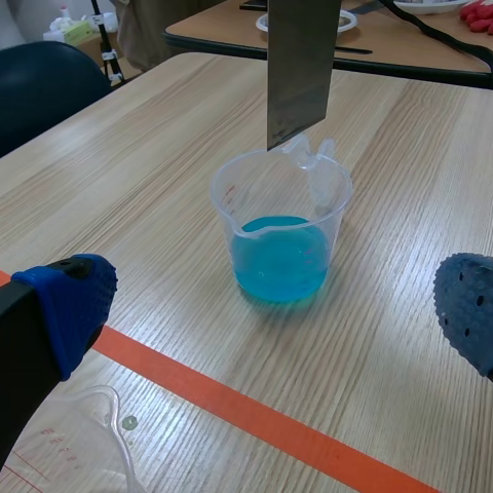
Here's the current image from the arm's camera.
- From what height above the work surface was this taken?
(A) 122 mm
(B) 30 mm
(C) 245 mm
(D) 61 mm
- (C) 245 mm
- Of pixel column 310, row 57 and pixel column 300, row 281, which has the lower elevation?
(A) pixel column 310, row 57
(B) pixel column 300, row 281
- (B) pixel column 300, row 281
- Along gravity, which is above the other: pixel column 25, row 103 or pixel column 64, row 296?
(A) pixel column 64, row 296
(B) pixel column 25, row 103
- (A) pixel column 64, row 296
